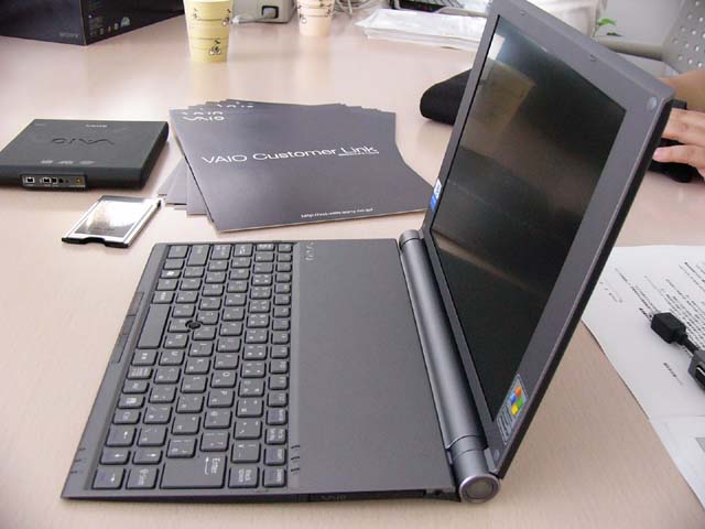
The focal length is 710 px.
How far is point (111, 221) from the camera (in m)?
0.587
